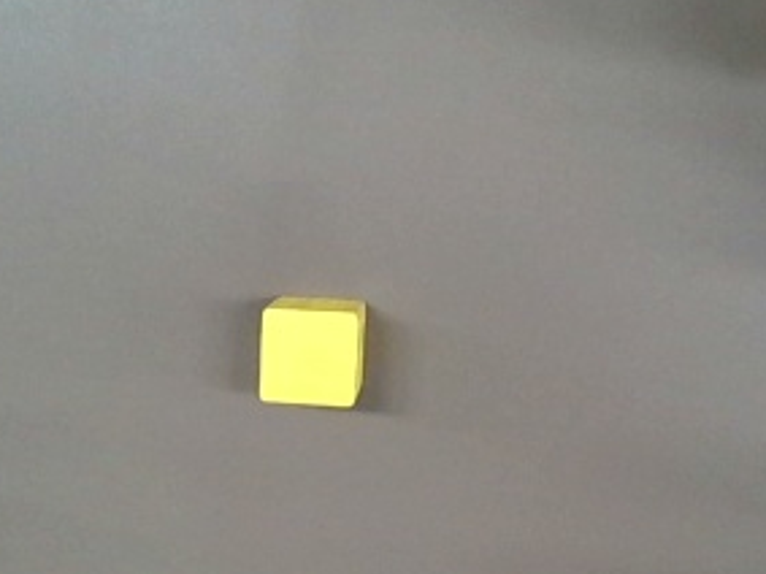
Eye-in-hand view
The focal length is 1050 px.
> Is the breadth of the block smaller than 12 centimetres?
Yes
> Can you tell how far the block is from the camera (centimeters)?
About 53.6 centimetres
